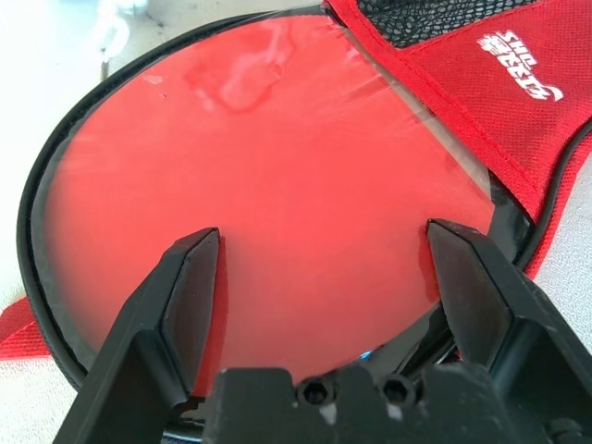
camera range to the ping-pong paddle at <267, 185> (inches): 5
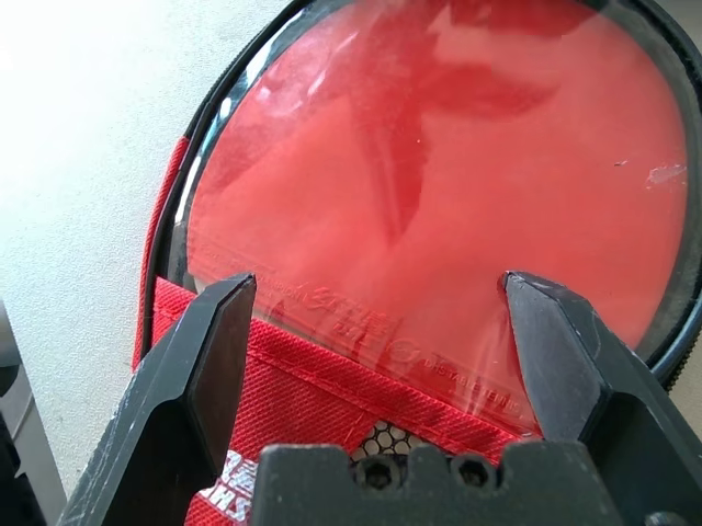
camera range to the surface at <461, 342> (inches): 5
